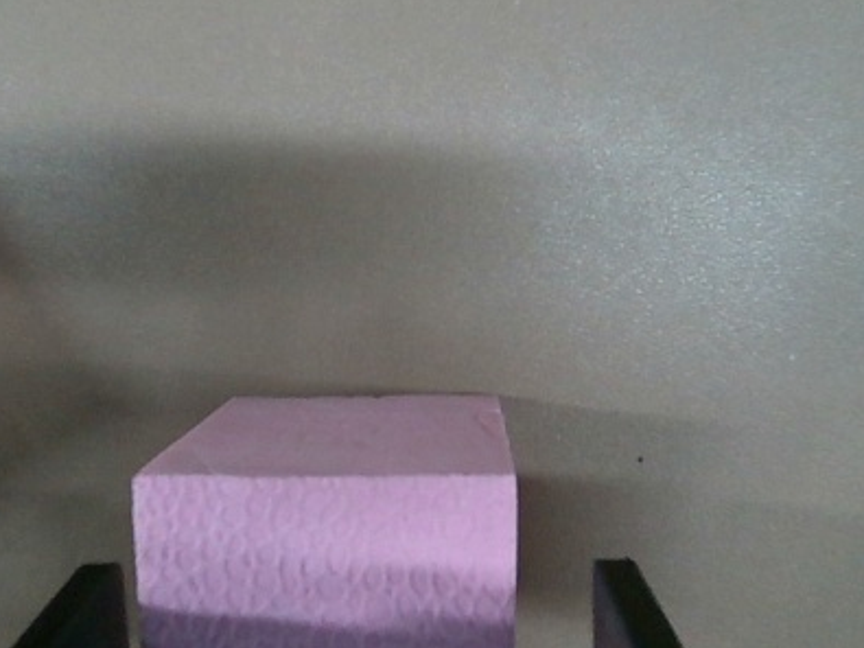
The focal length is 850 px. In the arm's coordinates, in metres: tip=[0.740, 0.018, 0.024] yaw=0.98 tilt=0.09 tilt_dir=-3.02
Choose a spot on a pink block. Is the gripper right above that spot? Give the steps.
Pink block: at (327, 541)
Going straight down, the gripper lands at: (359, 579)
Error right in the picture ≈ -0.001 m
Error up in the picture ≈ 0.018 m
Picture right, in the arm's axes = (cos(yaw), sin(yaw)) = (cos(0.98), sin(0.98)) = (0.557, 0.830)
Picture up, in the arm's axes = (-sin(yaw), cos(yaw)) = (-0.830, 0.557)
Move = error right × picture right + error up × picture up = -0.001 × (0.557, 0.830) + 0.018 × (-0.830, 0.557) = (-0.015, 0.009) m
Goal = tip + move = (0.740, 0.018) + (-0.015, 0.009) = (0.725, 0.027) m
Distance to move = √((-0.015)² + 0.009²) = 0.017 m
Lined up (within 0.02 m)? 0.017 < 0.02, so yes
